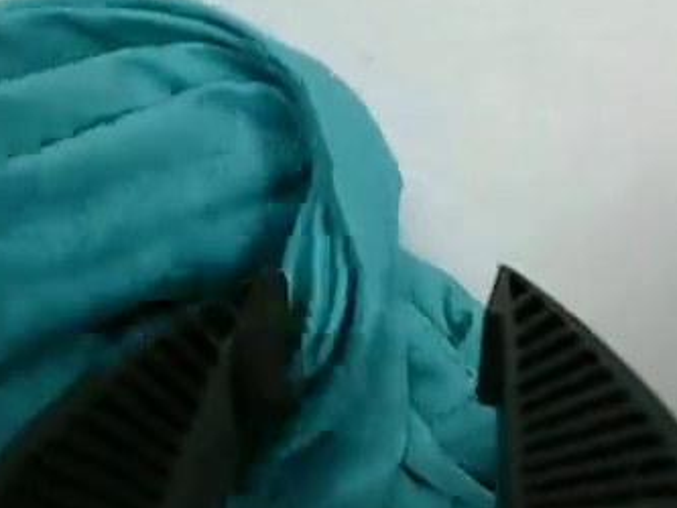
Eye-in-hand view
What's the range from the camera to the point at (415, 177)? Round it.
16 centimeters
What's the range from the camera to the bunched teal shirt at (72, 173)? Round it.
13 centimeters
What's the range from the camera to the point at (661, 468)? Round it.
9 centimeters
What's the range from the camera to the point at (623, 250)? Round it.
17 centimeters
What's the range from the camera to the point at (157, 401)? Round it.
10 centimeters
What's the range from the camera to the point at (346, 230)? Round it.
13 centimeters
